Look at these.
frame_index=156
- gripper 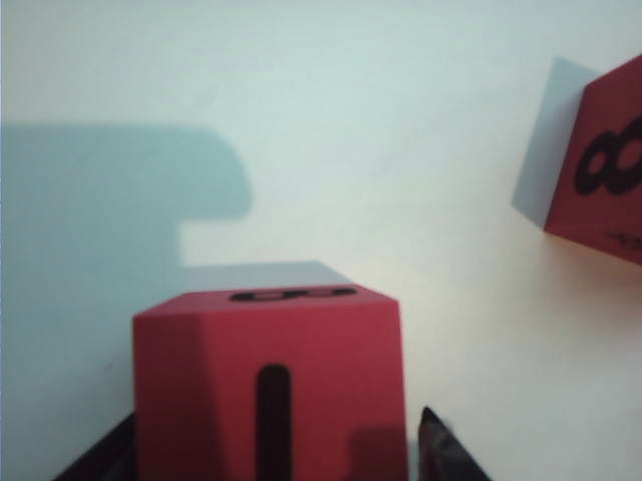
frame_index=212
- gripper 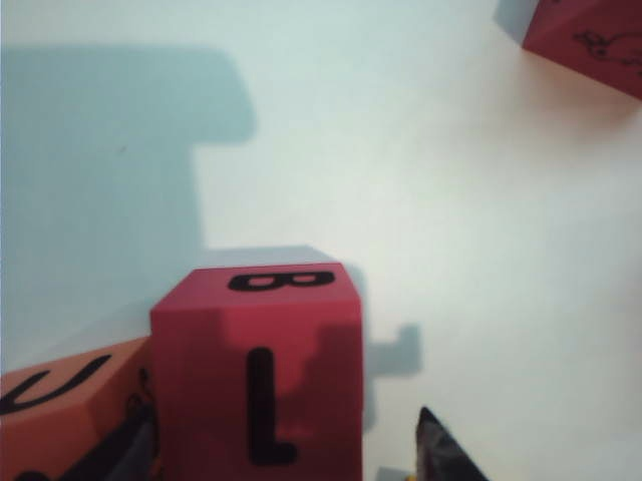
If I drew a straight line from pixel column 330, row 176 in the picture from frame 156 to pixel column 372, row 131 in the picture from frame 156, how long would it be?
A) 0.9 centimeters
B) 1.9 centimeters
B
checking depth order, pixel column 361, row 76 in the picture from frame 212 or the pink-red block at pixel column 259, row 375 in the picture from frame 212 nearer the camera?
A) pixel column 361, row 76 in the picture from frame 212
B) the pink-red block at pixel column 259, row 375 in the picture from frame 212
B
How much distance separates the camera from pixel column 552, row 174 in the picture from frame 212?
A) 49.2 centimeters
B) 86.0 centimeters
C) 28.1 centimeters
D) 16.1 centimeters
D
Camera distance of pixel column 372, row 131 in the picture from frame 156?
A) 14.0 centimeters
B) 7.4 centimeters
A
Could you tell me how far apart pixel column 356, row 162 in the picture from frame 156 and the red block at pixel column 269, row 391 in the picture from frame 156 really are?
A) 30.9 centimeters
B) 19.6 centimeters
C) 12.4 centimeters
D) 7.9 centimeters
D
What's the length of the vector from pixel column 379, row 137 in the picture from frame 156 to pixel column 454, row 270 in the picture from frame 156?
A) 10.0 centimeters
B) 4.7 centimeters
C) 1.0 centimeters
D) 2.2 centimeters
B
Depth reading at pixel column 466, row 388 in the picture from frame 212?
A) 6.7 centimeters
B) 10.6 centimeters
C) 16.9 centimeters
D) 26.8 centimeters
C
